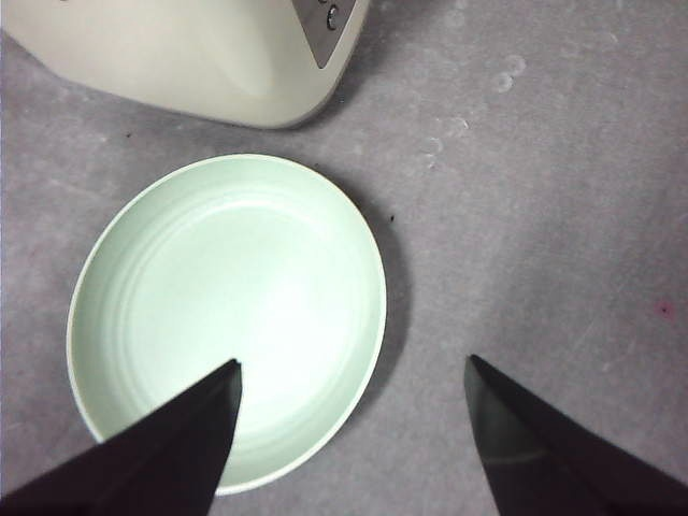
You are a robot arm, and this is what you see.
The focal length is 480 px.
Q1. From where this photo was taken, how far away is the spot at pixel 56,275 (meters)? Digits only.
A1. 0.346

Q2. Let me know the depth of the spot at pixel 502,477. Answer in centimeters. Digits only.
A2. 9.9

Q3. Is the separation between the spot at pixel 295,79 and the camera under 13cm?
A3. No

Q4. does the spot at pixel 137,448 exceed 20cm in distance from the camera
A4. No

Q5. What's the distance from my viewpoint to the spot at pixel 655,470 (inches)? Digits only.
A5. 2.9

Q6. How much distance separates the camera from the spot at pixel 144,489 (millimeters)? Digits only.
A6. 77

